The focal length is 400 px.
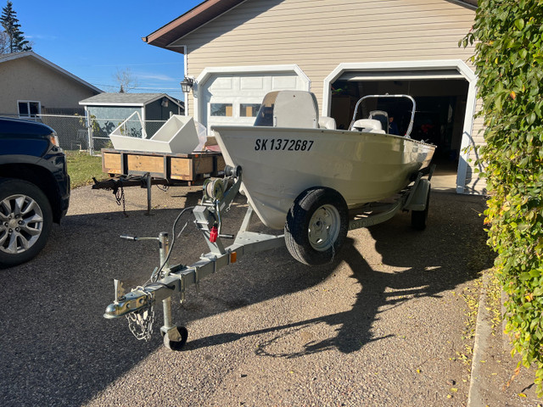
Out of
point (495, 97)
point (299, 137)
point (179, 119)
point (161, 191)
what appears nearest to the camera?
point (495, 97)

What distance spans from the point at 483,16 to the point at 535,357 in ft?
7.97

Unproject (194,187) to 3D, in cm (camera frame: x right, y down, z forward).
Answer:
(-179, -37, 933)

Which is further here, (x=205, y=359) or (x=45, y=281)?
(x=45, y=281)

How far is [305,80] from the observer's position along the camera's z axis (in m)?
10.2

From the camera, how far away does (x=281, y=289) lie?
13.5 ft

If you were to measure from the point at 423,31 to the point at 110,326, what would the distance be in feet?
29.2

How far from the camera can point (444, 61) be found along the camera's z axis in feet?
29.2

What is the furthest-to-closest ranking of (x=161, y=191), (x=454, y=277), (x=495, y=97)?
(x=161, y=191) > (x=454, y=277) > (x=495, y=97)

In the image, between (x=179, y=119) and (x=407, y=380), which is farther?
(x=179, y=119)

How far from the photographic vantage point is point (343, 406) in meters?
2.47

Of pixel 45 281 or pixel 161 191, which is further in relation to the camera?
pixel 161 191

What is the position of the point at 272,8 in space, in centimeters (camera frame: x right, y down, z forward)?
(3, -496, 1020)

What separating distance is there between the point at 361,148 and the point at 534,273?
240 cm

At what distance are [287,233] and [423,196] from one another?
3093mm

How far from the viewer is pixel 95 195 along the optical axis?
8.34m

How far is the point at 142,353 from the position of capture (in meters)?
2.95

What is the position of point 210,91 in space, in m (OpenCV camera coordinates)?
(-1.71, -3.16, 11.27)

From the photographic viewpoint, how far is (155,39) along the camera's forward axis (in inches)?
421

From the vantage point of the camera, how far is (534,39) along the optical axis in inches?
84.5

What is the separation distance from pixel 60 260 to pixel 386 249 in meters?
4.09

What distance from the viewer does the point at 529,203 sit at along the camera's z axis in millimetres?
2180

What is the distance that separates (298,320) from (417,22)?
8125mm
